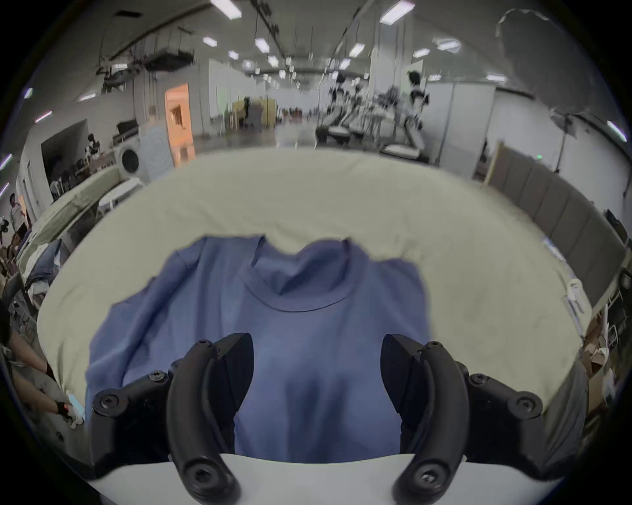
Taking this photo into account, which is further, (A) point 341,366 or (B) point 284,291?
(B) point 284,291

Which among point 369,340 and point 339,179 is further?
point 339,179

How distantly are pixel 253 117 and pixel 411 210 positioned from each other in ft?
22.836

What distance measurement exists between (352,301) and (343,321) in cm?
2.3

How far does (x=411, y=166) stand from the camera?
79.5cm

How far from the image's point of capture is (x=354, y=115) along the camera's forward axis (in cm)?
399.9

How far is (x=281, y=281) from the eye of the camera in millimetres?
177

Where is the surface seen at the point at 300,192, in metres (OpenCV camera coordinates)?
(-0.038, -0.143, 0.426)

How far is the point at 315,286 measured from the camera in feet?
0.613

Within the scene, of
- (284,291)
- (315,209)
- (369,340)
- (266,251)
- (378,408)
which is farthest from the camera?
(315,209)

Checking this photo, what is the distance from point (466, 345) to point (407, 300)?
0.103 m

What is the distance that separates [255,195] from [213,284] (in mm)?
293

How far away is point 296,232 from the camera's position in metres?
0.302

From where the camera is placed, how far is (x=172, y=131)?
174.49 inches

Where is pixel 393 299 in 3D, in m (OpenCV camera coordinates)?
(0.082, 0.049, 0.184)

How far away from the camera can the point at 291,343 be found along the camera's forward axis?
0.144 m

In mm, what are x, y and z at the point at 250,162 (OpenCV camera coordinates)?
(-256, -353, 647)

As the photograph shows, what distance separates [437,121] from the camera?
2514 mm

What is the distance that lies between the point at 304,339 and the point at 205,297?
0.111 metres

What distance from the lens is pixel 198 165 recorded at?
675 millimetres

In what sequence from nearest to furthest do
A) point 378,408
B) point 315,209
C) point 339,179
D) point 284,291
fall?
point 378,408, point 284,291, point 315,209, point 339,179

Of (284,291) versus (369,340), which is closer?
(369,340)

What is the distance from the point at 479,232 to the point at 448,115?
3601mm
